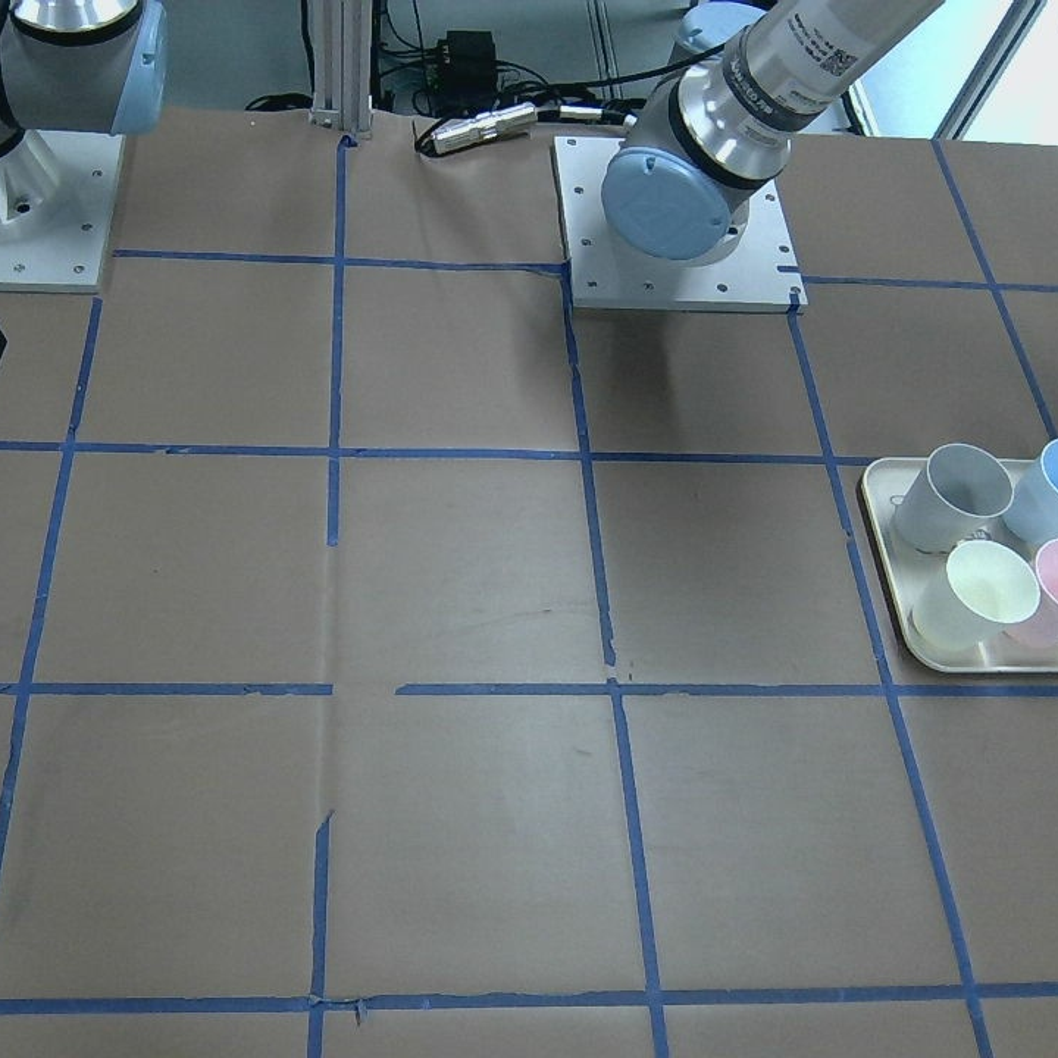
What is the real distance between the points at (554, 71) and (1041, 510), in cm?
175.7
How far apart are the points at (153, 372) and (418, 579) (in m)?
0.341
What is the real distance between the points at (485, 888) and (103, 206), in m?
0.801
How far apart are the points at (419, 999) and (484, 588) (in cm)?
33.8
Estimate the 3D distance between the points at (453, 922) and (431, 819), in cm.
7.8
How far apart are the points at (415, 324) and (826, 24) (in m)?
0.457
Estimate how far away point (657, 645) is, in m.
0.885
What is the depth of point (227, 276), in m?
1.071
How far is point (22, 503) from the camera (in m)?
0.929
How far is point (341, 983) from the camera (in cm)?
73.9
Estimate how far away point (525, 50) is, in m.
2.312
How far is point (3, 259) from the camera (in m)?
1.051
